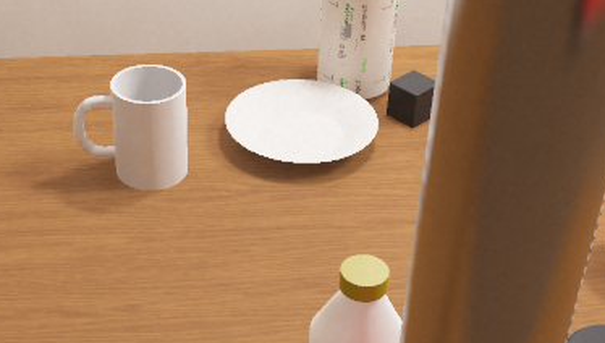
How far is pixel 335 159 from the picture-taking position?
41.15 inches

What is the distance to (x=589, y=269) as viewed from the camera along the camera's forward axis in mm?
964

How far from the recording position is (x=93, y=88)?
116.9 centimetres

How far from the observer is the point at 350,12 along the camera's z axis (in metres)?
1.11

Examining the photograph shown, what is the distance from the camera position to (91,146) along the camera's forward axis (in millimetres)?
1026

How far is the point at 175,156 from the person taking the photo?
101.9 centimetres

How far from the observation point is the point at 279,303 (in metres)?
0.91

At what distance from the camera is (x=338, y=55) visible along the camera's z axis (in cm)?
113.9
